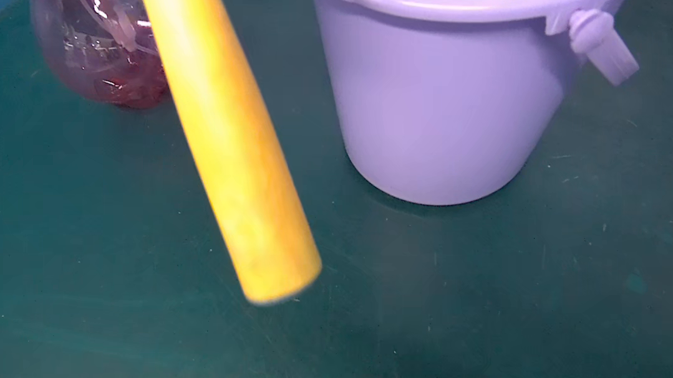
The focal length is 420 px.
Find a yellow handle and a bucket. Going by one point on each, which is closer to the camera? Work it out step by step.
Yellow handle: at (217, 94), depth ≈ 11.7 cm
Bucket: at (454, 71), depth ≈ 21.8 cm
Compare the depths: 11.7 < 21.8
Closer: yellow handle
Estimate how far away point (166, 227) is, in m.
0.370
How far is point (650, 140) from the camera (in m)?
0.350
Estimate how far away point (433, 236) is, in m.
0.332
